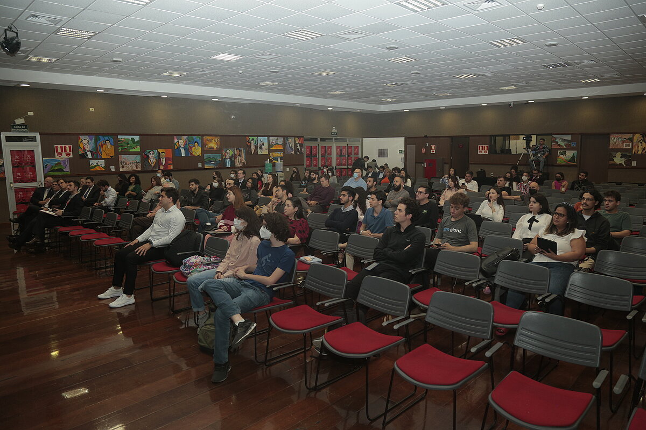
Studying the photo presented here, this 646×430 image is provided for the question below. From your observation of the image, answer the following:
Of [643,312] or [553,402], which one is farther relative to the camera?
[643,312]

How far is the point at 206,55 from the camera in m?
8.60

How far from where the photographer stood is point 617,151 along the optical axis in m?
14.7

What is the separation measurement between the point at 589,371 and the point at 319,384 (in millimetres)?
2454

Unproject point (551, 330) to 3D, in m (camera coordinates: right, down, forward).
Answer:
(1.61, 0.81, 2.91)

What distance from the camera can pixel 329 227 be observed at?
268 inches

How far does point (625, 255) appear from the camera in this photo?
14.9 ft

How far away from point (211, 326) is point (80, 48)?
22.0ft

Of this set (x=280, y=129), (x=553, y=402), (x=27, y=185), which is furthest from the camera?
(x=280, y=129)

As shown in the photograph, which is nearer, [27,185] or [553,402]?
[553,402]

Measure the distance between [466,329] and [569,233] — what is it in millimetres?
2181

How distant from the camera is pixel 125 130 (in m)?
13.1

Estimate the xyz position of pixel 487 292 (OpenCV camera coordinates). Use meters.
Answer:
(2.21, 1.04, 5.54)

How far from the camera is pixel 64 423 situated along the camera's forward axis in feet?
10.3

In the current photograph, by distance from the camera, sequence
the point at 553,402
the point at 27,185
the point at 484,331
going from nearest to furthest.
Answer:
the point at 553,402 → the point at 484,331 → the point at 27,185

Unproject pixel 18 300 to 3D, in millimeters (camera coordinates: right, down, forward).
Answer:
(-4271, 1197, 5793)

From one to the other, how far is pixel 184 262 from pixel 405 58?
6679 millimetres

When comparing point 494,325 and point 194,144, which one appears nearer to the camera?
point 494,325

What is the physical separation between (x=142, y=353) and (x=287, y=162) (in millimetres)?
13994

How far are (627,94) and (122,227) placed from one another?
51.3ft

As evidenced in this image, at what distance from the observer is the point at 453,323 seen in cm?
331

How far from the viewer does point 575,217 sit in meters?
4.55

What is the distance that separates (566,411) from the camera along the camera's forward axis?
238 cm
